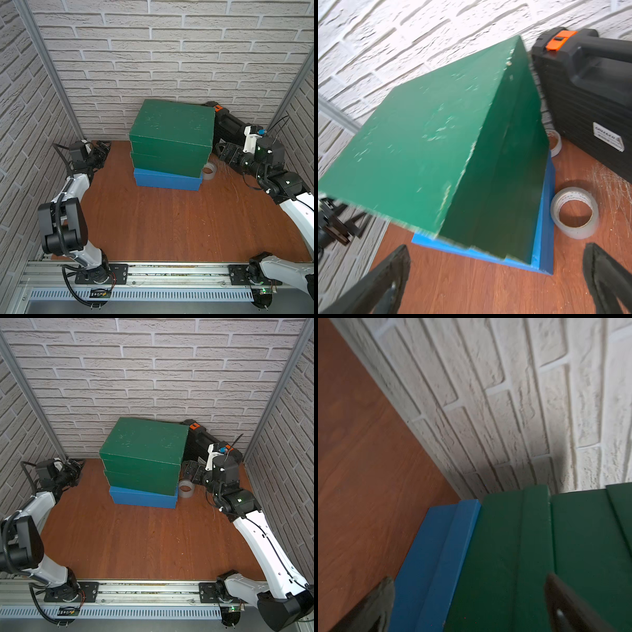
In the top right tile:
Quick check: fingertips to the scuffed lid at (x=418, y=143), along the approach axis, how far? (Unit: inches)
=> 5.0 inches
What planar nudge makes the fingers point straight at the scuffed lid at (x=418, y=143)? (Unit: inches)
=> 3.8 inches left / 0.3 inches up
